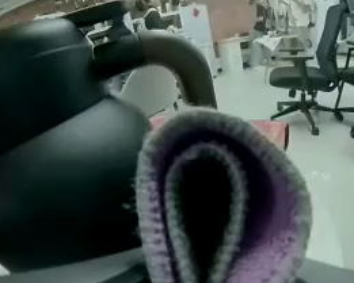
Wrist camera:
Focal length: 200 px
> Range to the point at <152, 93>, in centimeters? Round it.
around 108 centimeters
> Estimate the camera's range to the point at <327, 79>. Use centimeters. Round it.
around 128 centimeters
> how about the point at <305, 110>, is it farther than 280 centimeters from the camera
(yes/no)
no
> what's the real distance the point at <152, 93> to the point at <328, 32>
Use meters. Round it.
around 1.41 meters
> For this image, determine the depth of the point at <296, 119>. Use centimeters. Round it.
around 171 centimeters
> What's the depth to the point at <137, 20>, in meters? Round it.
around 3.44 meters
